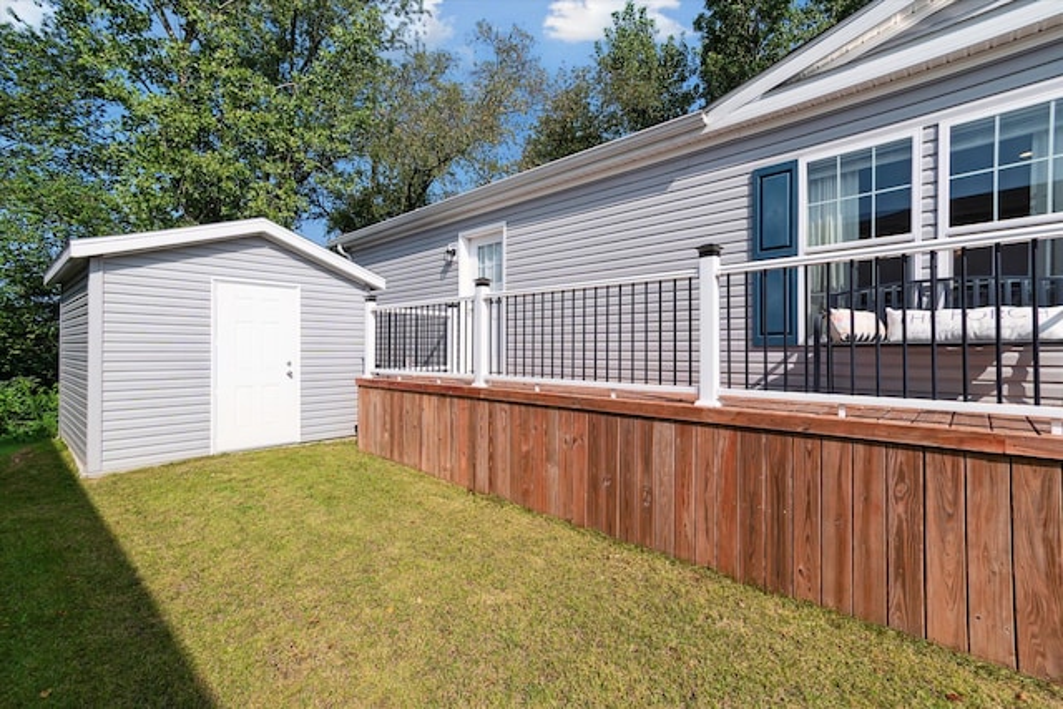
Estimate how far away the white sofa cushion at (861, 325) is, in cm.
321.4
